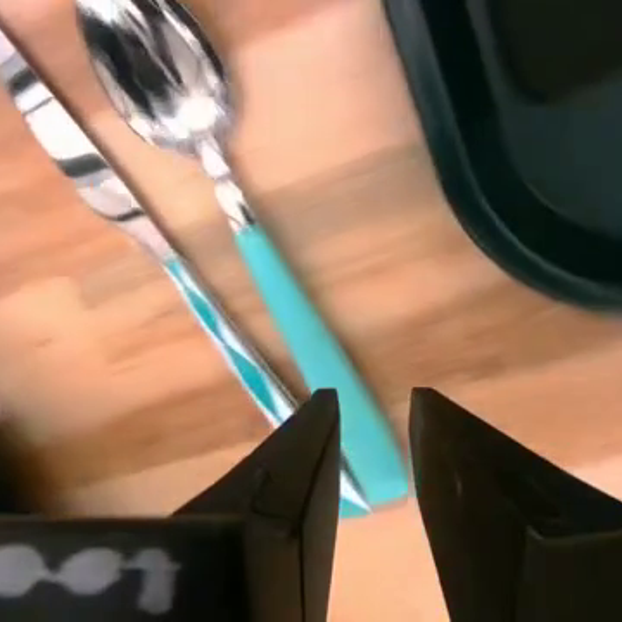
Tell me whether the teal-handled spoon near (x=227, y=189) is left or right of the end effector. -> Left.
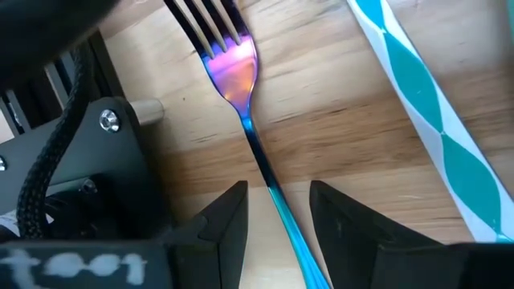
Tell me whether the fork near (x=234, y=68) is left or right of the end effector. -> Left.
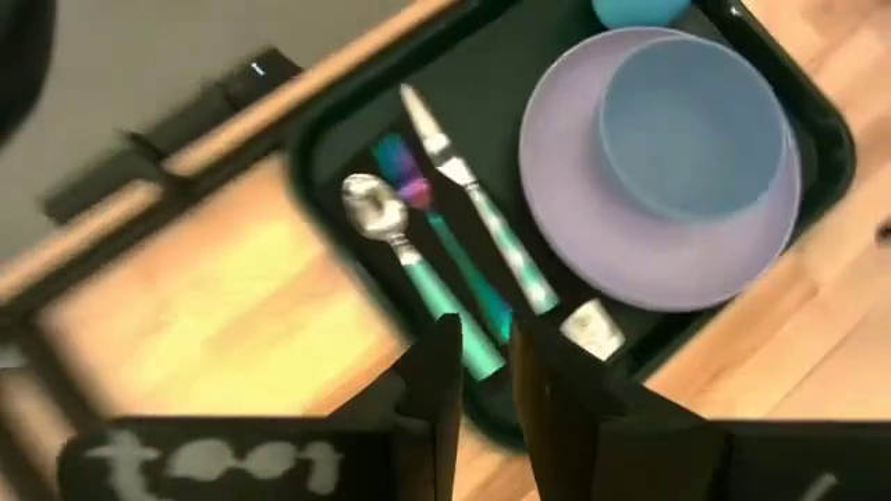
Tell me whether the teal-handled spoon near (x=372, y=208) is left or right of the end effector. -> Left.
